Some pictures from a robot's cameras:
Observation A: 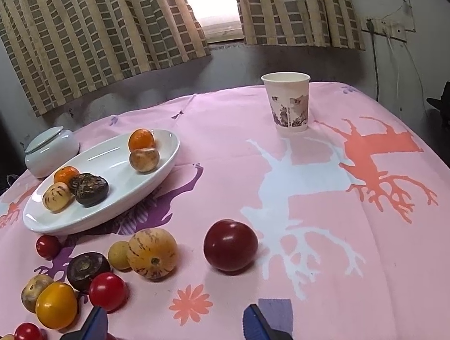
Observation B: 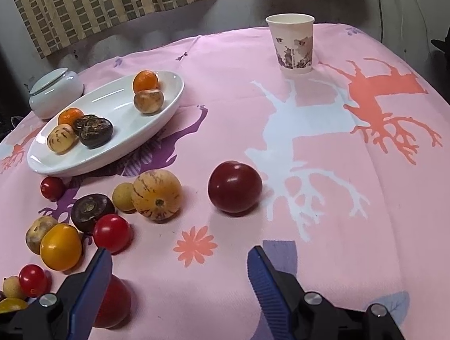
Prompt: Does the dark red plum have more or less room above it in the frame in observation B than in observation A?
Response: less

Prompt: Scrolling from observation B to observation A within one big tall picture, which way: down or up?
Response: up

